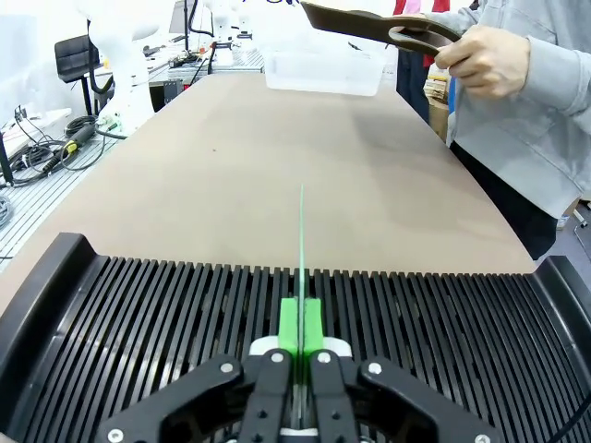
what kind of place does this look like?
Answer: it looks like a bright lab or workshop with cables and equipment around a long table.
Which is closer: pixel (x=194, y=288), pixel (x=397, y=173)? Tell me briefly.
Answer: Pixel (x=194, y=288), by the look of it.
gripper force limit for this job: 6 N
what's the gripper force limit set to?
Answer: the gripper force limit is 6 N.
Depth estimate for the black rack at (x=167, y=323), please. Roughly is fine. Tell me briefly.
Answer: Roughly 8 inches.
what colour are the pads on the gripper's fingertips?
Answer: bright green
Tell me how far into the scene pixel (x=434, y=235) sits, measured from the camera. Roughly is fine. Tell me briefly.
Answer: The depth is 13 inches.
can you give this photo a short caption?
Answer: a gripper faces a ridged black rack on a long table while a person holds a brown object off to the right.
